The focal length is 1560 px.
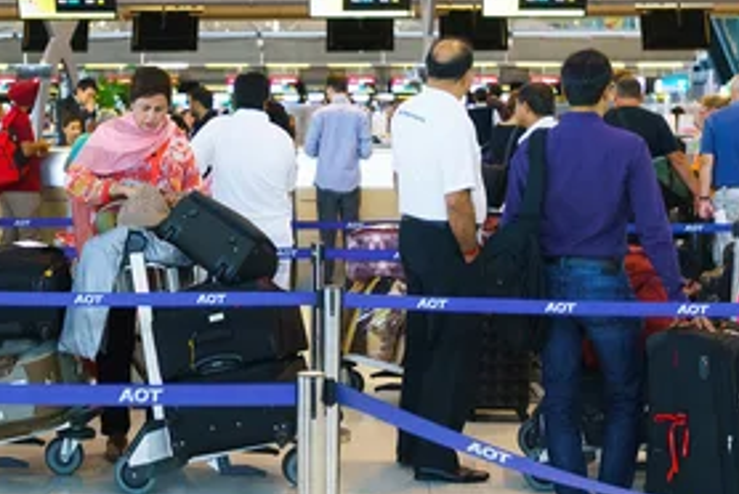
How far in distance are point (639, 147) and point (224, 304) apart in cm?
168

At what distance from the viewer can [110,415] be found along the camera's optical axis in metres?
7.08

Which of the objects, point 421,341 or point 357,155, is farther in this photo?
point 357,155

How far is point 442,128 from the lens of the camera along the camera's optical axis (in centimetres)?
611

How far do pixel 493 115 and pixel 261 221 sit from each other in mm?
6623

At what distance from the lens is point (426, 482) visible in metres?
6.72

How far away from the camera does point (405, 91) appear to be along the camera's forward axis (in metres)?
33.2

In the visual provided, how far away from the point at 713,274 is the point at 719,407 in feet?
9.37

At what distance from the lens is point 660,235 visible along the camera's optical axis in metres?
5.73

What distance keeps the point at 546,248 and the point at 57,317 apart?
83.1 inches

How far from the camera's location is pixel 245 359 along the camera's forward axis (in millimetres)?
6369

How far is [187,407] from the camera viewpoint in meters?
6.26

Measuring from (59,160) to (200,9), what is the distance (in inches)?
117

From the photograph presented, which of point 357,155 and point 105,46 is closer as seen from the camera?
point 357,155

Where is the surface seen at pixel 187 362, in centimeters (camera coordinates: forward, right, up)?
(636, -74, -47)

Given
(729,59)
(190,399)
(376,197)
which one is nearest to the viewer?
(190,399)

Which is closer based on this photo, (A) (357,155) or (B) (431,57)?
(B) (431,57)

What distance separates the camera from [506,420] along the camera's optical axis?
26.1 ft

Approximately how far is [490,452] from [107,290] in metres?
2.47

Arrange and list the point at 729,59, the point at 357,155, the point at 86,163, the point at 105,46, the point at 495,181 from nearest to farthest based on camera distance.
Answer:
the point at 86,163
the point at 495,181
the point at 357,155
the point at 729,59
the point at 105,46

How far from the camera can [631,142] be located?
18.9ft

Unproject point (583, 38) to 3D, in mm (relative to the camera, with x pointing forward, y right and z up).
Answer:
(27903, 3732, 3667)

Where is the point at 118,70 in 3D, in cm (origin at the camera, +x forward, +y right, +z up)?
(3441, -558, 394)
